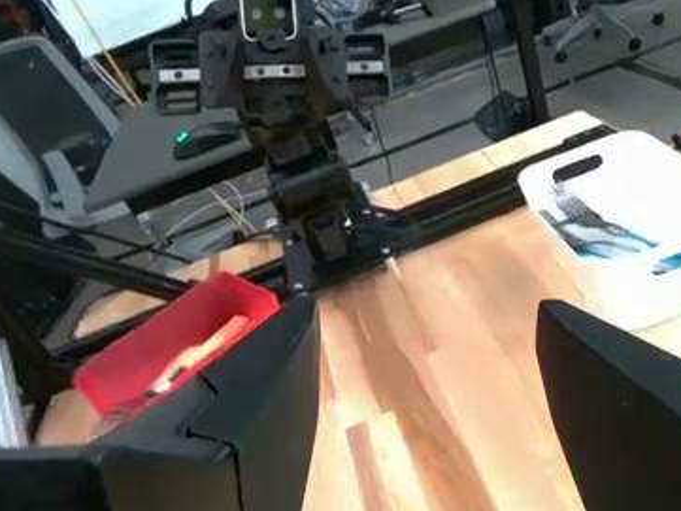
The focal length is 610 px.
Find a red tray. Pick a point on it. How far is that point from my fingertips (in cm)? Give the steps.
Where the fingertips would meet: pixel (446, 319), depth ≈ 10.9 cm
Red tray: pixel (114, 379), depth ≈ 60.0 cm
Forward = object depth − fingertip depth = 60.0 − 10.9 = 49.1 cm
Right of the fingertips ≈ -28.1 cm
Down from the fingertips ≈ 14.4 cm
Straight-line distance = √(forward² + right² + down²) = √(49.1² + (-28.1)² + 14.4²) = 58.4 cm
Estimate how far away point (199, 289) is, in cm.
66.2
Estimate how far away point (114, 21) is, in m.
2.76
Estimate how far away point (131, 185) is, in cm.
105.1
